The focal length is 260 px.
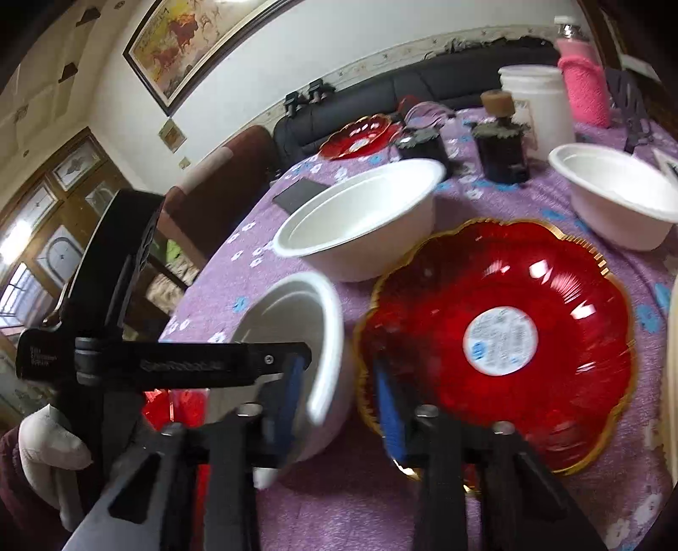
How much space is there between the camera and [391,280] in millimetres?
162

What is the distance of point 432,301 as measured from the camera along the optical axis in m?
0.159

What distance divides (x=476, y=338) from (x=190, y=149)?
256.0 cm

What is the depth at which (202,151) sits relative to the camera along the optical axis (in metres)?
1.825

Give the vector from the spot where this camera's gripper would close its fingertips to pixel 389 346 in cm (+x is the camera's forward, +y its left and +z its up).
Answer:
(2.1, -3.1, 0.5)

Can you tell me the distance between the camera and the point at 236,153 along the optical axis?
132.8cm

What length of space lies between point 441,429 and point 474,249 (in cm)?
12.7

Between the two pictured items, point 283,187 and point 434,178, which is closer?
point 434,178

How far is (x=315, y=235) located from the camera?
24.7cm

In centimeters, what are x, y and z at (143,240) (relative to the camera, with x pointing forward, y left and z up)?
(9.9, 9.2, 2.5)

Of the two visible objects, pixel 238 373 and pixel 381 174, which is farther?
pixel 381 174

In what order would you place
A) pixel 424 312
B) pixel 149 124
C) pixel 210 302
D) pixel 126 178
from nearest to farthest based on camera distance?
1. pixel 424 312
2. pixel 210 302
3. pixel 149 124
4. pixel 126 178

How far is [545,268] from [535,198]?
9.6cm

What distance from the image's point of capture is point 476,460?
2.32 inches

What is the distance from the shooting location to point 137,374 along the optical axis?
0.245 feet

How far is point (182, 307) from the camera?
1.194ft

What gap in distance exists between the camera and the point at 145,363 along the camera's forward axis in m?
0.078

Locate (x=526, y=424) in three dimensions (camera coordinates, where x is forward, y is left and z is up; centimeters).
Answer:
(9.0, -9.4, -6.4)

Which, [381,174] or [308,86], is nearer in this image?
[381,174]

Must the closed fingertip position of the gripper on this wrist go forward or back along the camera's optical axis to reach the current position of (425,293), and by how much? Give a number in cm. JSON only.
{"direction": "forward", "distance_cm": 3.1}

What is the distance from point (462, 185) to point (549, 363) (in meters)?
0.200

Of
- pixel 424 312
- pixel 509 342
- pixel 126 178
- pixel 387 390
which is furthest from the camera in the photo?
pixel 126 178

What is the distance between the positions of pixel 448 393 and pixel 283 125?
164.1 cm

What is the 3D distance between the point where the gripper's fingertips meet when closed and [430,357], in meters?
0.057

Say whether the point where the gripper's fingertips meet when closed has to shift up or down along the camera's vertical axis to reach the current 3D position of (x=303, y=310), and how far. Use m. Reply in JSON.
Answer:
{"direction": "up", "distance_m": 0.026}

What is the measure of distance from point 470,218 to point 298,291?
0.157 m

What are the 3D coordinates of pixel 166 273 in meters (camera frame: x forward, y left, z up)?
(0.765, 0.584, 0.069)
